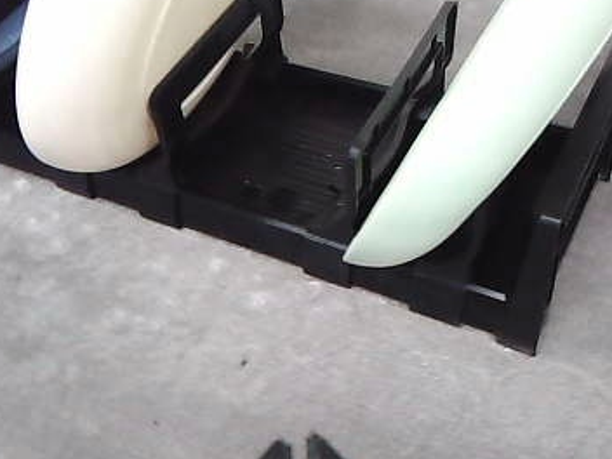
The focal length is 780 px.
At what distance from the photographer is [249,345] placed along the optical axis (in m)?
0.332

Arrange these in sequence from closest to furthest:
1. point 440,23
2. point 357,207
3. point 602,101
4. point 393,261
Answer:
point 393,261 → point 602,101 → point 357,207 → point 440,23

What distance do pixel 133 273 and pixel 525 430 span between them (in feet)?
0.612

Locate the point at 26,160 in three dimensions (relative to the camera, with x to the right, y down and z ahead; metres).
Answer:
(-0.145, -0.036, 0.411)

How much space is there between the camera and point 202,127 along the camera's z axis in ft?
1.276

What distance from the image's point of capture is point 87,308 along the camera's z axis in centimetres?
35.4

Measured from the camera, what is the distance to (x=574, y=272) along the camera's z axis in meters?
0.341

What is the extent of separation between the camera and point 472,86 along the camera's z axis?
8.20 inches

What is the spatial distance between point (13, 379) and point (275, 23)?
215 mm

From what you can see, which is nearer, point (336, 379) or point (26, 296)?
point (336, 379)

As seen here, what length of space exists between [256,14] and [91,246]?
137mm

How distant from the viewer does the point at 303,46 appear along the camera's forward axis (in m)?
0.471

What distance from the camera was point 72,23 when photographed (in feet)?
0.897

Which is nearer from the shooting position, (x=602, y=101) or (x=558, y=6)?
(x=558, y=6)

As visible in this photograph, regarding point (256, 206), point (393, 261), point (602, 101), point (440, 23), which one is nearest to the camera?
point (393, 261)

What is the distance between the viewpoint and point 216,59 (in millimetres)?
363

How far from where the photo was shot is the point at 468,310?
1.056ft

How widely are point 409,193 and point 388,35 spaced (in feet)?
0.855

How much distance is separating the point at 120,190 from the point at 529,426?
0.716 ft

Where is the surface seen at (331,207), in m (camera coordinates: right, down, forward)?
(0.012, -0.010, 0.368)

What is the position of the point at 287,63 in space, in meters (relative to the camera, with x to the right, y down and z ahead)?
(-0.010, -0.088, 0.425)

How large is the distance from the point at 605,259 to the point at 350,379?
125 millimetres
